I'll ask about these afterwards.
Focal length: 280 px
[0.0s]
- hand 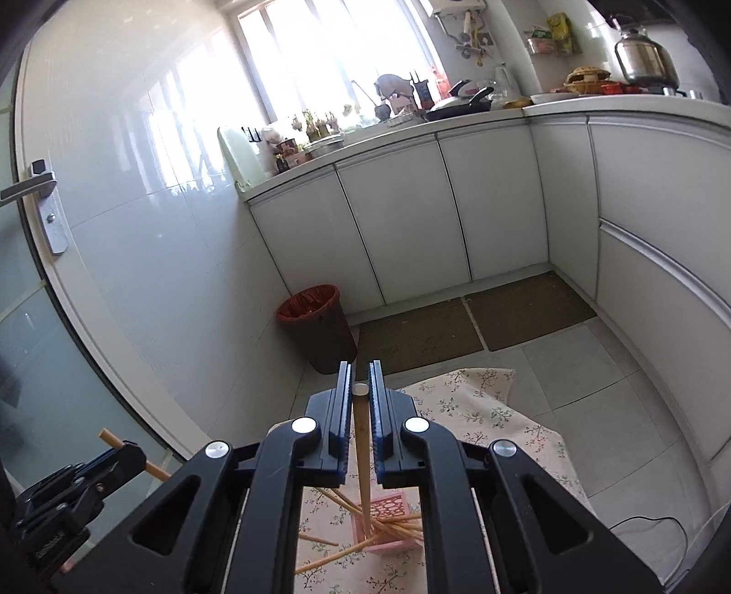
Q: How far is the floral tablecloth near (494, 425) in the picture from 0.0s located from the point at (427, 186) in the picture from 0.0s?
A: ~864 mm
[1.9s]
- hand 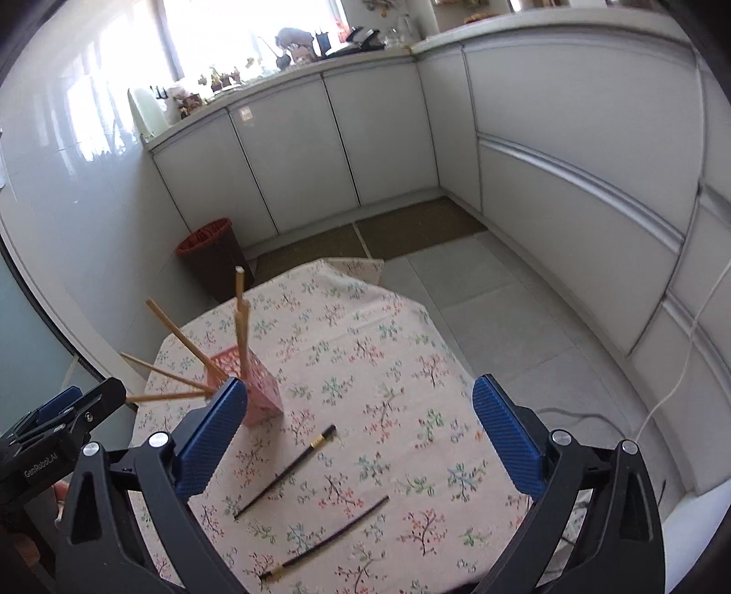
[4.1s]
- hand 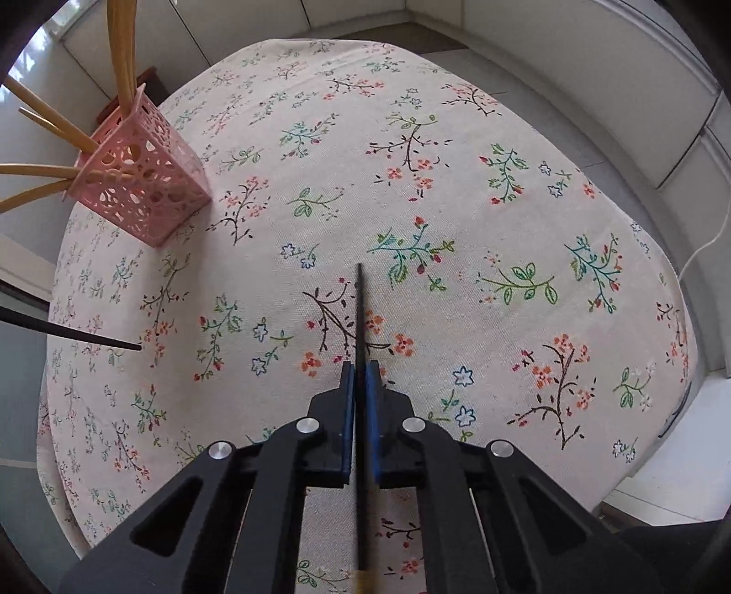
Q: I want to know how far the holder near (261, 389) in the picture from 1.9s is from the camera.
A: ~344 mm
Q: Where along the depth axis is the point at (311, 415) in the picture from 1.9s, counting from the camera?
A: ~369 mm
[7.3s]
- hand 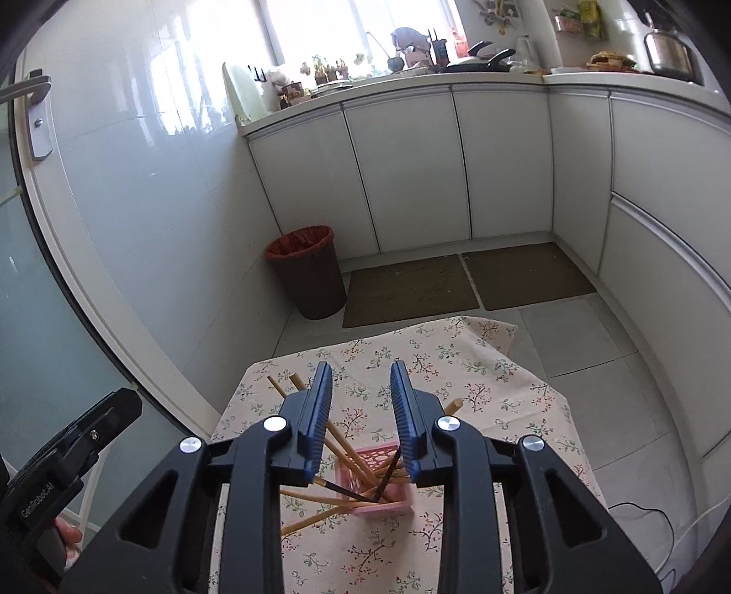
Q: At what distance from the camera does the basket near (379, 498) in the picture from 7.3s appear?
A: ~250 mm
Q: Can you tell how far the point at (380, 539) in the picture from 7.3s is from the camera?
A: ~261 mm
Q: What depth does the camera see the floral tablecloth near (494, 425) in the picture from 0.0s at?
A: ~431 mm
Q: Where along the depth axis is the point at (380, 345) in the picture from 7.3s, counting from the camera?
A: ~522 mm
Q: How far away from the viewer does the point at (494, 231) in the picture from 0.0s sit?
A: ~1057 mm
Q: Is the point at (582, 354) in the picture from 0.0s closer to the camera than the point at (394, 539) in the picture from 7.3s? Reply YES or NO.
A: NO
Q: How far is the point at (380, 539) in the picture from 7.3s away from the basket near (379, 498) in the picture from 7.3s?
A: ~90 mm
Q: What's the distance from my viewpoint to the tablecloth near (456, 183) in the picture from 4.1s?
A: ~148 mm
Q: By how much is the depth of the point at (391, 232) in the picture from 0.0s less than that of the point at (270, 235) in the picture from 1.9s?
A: 172 mm
